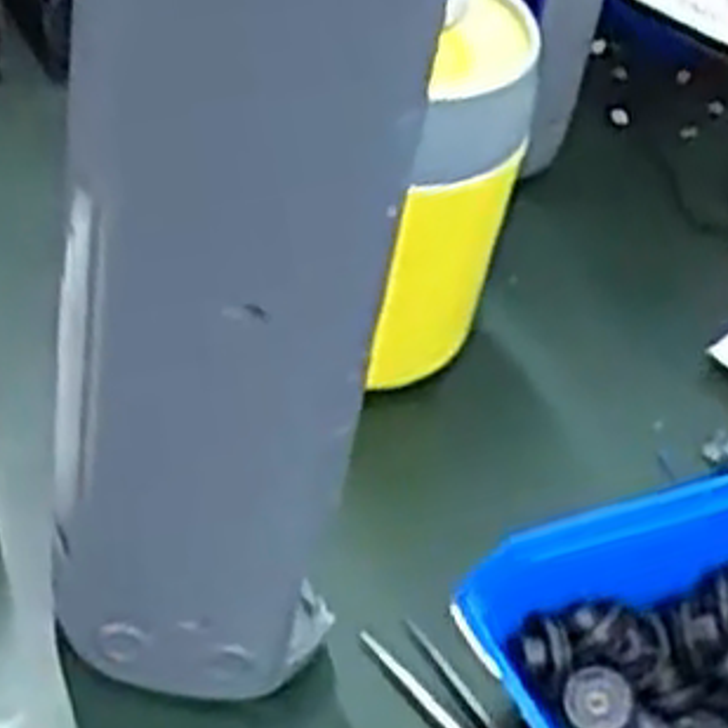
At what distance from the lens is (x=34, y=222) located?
644 millimetres

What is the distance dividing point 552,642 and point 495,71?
0.173 m

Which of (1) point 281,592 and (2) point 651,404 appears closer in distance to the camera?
(1) point 281,592

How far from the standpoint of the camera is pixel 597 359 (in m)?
0.631

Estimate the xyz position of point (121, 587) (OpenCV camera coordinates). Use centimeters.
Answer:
(-6.8, 6.3, 46.7)

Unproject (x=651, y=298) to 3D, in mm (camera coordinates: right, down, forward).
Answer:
(114, -26, 662)

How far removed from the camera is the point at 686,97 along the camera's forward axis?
740 mm

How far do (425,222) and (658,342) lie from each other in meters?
0.148

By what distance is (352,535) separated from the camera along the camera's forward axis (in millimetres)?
528

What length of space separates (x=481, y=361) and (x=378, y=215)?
0.221m

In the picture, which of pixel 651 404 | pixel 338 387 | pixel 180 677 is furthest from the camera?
pixel 651 404

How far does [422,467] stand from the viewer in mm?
560

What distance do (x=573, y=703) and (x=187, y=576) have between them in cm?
11.5

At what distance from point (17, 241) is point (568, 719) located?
298 millimetres

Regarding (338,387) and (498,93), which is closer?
(338,387)

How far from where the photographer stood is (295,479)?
1.478 ft

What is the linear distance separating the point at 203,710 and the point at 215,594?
0.157 ft

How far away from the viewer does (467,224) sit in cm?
55.1

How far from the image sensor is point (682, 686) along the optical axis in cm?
48.9

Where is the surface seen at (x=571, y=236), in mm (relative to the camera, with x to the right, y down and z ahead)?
(86, -53, 689)

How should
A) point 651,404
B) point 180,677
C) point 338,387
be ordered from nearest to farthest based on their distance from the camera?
point 338,387 → point 180,677 → point 651,404

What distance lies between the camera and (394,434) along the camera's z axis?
0.566m

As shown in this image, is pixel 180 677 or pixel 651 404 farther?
pixel 651 404
